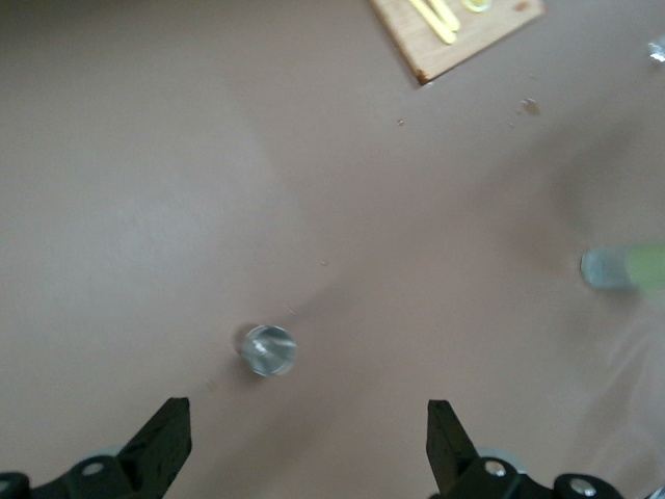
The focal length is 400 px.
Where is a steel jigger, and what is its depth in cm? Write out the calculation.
Pixel: (268, 350)
Endpoints: (240, 351), (295, 351)
Size in pixels = 295 - 240 = 55 px
True size: about 6.8 cm
Distance from the camera = focal length * true size / size in pixels = 400 * 6.8 / 55 = 49.5 cm
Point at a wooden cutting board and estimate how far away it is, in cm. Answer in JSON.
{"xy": [488, 25], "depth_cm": 67.5}
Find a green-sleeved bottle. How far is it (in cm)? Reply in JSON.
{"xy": [629, 266], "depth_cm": 65.1}
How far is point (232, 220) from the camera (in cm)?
50.6
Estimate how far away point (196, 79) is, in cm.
50.5
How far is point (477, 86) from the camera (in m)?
0.675
